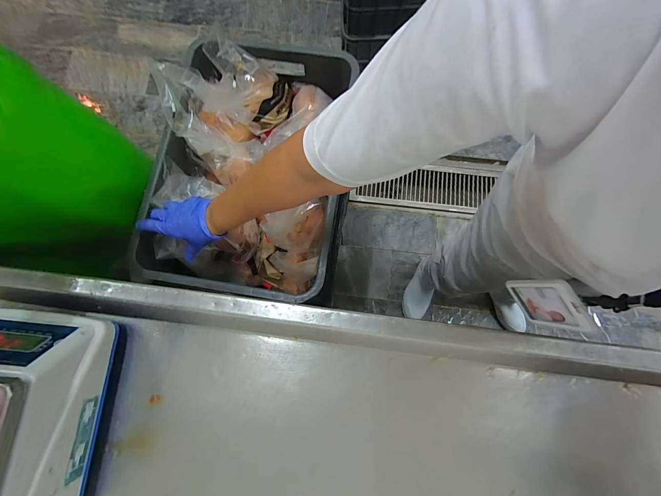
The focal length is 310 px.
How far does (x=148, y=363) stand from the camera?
45.6 centimetres

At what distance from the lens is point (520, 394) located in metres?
0.445

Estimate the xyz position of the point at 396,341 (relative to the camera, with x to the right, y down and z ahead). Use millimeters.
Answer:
(93, 132, 445)

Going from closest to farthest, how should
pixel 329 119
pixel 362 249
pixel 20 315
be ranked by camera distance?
pixel 329 119 < pixel 20 315 < pixel 362 249

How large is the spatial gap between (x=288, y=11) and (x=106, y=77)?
92.7 cm

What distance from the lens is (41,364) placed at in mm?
356

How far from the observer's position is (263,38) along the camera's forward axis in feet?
4.887

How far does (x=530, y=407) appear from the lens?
44.3 centimetres

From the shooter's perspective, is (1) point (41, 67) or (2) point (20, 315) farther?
(1) point (41, 67)

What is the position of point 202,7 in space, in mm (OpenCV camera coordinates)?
(-639, -1203, 1572)

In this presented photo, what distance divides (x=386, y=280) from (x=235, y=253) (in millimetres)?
752

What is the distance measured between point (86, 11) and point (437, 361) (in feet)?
7.601

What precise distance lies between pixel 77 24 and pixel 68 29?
0.052 m

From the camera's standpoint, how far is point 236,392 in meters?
0.441

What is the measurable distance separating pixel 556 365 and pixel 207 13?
198.2 cm

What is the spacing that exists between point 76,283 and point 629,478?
0.834m

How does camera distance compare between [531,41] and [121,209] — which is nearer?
[531,41]

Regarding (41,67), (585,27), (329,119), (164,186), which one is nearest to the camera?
(585,27)

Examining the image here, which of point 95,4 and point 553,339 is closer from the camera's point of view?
point 553,339

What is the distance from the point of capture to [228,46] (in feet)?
2.098

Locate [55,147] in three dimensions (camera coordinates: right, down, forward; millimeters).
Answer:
(-441, -162, 504)

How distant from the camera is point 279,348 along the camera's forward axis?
1.504 ft

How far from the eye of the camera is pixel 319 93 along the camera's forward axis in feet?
2.320
